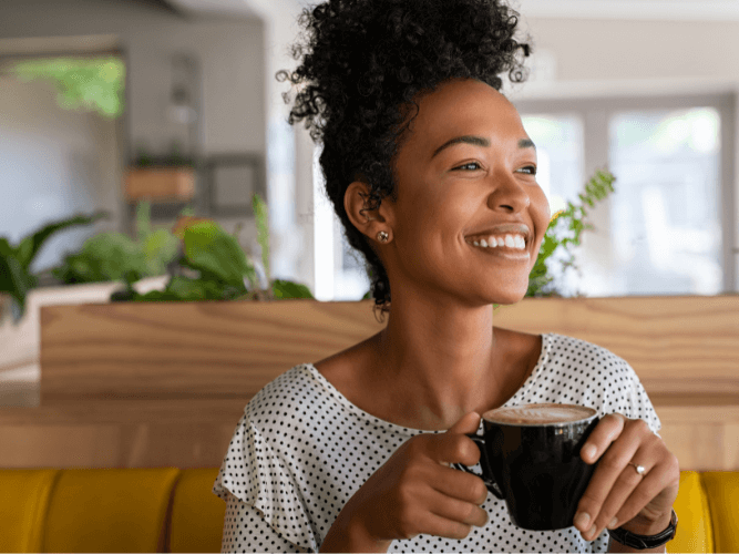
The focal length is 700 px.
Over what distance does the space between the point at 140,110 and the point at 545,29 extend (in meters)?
3.68

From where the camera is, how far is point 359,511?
675mm

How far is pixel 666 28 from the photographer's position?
615 cm

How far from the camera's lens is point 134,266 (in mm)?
2762

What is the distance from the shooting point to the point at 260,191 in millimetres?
6031

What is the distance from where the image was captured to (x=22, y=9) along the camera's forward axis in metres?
6.26

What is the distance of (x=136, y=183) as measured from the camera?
19.2 ft

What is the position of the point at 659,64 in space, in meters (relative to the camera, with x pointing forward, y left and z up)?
(6.14, -2.56, 1.87)

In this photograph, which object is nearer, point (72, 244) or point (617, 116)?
point (617, 116)

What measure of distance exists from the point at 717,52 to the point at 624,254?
194 cm

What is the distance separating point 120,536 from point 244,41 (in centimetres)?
562

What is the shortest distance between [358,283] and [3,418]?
226 inches

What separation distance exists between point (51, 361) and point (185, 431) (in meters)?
0.39

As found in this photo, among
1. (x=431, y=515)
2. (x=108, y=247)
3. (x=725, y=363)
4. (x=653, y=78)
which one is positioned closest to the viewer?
(x=431, y=515)

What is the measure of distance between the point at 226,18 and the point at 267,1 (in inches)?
15.5

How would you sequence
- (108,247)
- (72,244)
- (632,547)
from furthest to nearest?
(72,244) → (108,247) → (632,547)

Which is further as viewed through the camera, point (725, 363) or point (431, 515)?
point (725, 363)

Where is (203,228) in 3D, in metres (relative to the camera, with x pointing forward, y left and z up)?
(1.54, 0.37, 0.11)

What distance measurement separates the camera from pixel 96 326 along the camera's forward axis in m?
1.33

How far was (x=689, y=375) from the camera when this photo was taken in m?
1.22

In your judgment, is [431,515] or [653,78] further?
[653,78]

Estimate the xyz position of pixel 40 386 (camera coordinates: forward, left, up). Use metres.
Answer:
(1.35, 0.63, -0.21)

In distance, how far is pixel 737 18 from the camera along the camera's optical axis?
6.14 meters
